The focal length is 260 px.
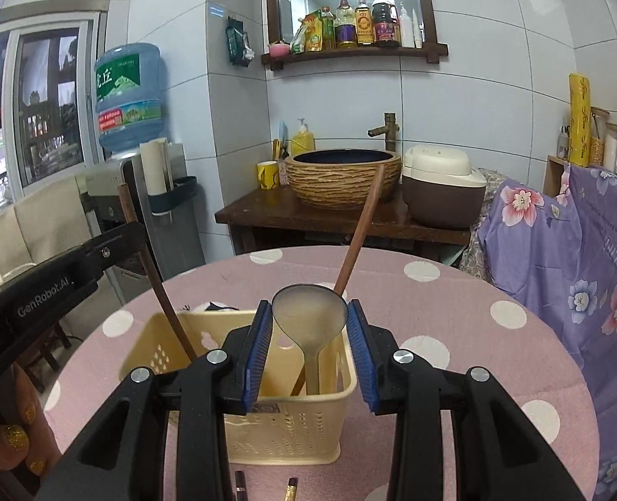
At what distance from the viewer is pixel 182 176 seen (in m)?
0.87

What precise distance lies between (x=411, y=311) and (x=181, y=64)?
40.05 inches

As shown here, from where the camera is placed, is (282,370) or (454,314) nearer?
(282,370)

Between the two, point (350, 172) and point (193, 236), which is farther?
point (193, 236)

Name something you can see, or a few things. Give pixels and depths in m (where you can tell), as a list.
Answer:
- sink stand (280, 214): 0.783 m
- cream slotted utensil basket (283, 434): 0.144 m
- metal spoon (309, 319): 0.120 m
- rice cooker (441, 187): 0.546 m
- flowered cloth (586, 264)

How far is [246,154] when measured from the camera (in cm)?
98.3

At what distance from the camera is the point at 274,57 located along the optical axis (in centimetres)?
86.3

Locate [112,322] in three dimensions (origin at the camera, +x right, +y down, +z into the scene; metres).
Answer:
(-0.359, 0.137, 0.371)

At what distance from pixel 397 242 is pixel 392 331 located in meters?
0.41

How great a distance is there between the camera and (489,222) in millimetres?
576

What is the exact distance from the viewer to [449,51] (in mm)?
697

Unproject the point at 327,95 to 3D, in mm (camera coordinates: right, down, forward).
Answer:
(81, -649, 963)

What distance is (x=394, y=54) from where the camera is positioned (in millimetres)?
761

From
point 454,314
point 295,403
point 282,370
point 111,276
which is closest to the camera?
point 295,403

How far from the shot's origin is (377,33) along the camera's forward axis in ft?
2.25

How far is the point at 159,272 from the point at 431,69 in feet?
4.24

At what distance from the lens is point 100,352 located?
1.004 feet

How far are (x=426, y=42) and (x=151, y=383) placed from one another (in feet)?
3.77
